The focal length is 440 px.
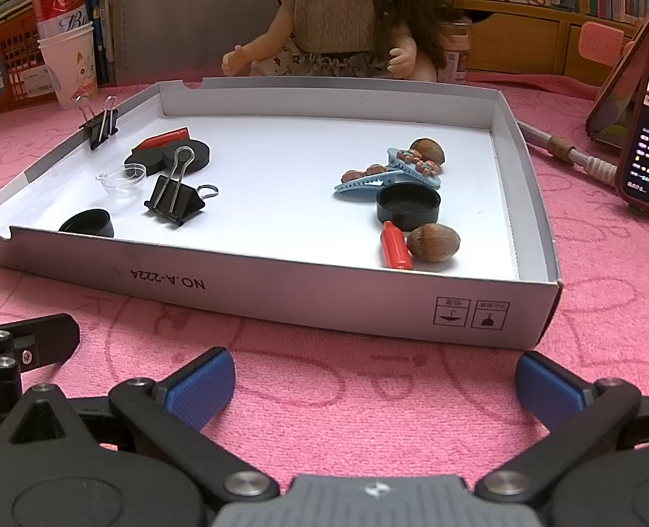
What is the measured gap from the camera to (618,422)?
65mm

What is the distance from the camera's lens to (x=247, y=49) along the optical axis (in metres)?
0.39

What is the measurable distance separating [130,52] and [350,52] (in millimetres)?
295

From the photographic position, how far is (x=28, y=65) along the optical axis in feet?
1.61

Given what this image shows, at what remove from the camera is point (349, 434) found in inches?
5.56

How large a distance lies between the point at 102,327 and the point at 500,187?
0.762 feet

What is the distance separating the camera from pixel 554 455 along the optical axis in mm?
59

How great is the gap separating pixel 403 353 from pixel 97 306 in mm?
141

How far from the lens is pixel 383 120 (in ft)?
1.10

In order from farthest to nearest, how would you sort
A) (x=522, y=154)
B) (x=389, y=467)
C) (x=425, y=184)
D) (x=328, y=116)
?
1. (x=328, y=116)
2. (x=425, y=184)
3. (x=522, y=154)
4. (x=389, y=467)

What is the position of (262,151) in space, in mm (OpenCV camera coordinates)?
(-45, -78, 305)

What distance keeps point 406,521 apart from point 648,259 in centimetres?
22.4

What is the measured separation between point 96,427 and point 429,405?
0.360 feet

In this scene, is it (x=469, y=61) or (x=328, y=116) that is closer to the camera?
(x=328, y=116)

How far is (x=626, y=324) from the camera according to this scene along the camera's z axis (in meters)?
0.16

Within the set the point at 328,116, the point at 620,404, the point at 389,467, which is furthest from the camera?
the point at 328,116

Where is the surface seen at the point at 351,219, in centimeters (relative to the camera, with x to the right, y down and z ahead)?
(1.4, -2.3, 23.6)

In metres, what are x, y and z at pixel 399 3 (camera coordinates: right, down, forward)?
(0.063, -0.239, 0.355)

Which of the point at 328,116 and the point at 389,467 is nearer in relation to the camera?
the point at 389,467

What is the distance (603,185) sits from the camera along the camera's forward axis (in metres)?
0.26

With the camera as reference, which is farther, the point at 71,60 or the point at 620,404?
the point at 71,60

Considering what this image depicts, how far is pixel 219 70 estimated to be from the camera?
474 mm

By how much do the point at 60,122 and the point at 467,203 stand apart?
45.1 centimetres
